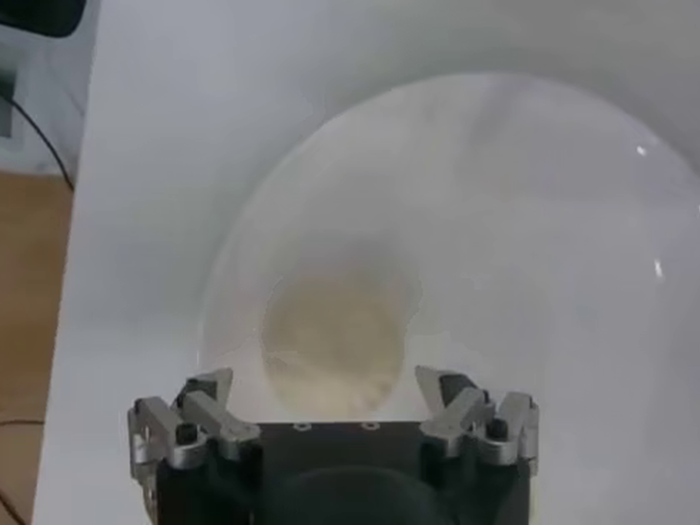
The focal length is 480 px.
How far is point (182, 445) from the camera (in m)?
0.146
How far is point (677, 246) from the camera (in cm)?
26.4
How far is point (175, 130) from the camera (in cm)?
26.3
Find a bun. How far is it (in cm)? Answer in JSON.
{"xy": [333, 335], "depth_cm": 26.7}
